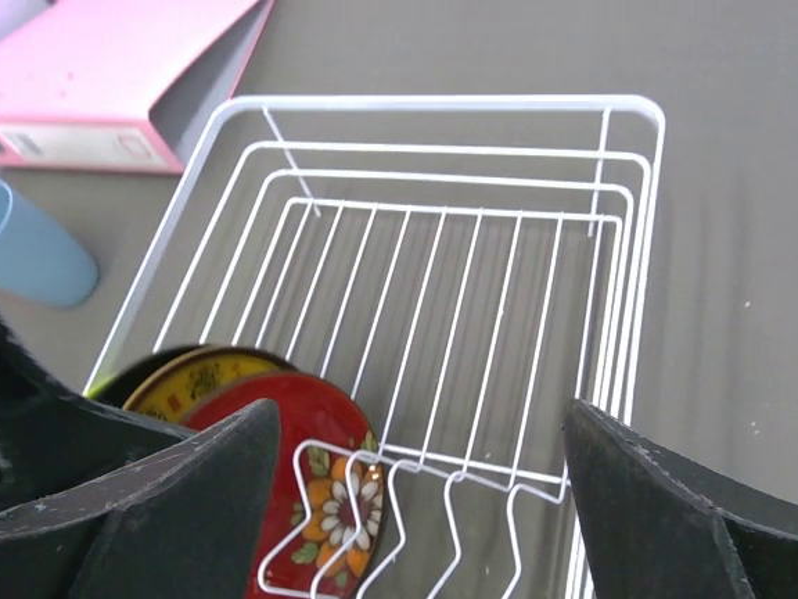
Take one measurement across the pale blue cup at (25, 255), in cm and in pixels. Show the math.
Actual span ≈ 7.0 cm
Opposite edges: (1, 287), (53, 219)
Span in pixels = √((53 − 1)² + (287 − 219)²) = 86 px
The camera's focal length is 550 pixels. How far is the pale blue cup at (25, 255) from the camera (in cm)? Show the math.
Depth = focal length × actual span ÷ span in pixels = 550 × 7.0 ÷ 86 = 44.8 cm
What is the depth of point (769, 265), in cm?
37.7
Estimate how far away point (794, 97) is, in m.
0.42
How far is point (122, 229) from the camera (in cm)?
52.9
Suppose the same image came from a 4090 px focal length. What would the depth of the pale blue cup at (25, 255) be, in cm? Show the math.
Depth = focal length × actual span ÷ span in pixels = 4090 × 7.0 ÷ 86 = 332.9 cm
